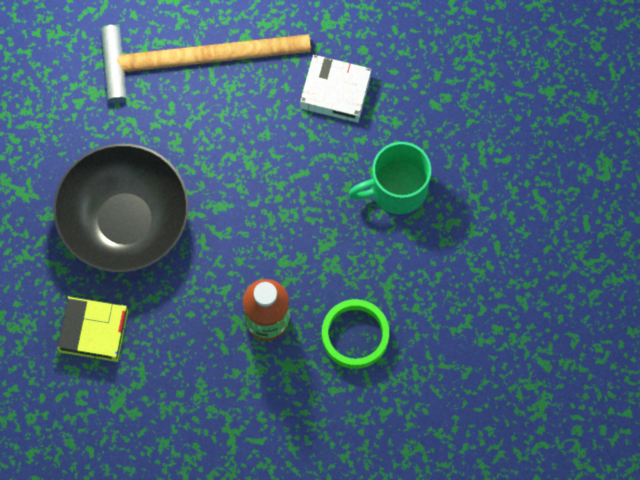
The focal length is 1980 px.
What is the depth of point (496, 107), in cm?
284.5
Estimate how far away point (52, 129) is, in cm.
283.0
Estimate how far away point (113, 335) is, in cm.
271.4
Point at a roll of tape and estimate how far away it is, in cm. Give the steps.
Position in the image: (361, 307)
Opposite edges: (355, 300), (355, 368)
Size in pixels = 368 - 300 = 68 px
Physical size ≈ 9.6 cm
Depth = focal length * physical size / size in pixels = 1980 * 9.6 / 68 = 279.5 cm
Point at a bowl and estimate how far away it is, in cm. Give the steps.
Position in the image: (121, 207)
Opposite edges: (54, 208), (187, 208)
Size in pixels = 187 - 54 = 133 px
Physical size ≈ 18.4 cm
Depth = focal length * physical size / size in pixels = 1980 * 18.4 / 133 = 273.9 cm
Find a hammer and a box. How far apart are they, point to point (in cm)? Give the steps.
Hammer: pixel (185, 56), depth ≈ 283.8 cm
Box: pixel (335, 88), depth ≈ 281.9 cm
Offset in the image plane ≈ 22.0 cm
Depth offset = 283.8 - 281.9 = 1.9 cm
Total distance = sqrt(offset in the image plane^2 + depth offset^2) = sqrt(22.0^2 + 1.9^2) = 22.1 cm
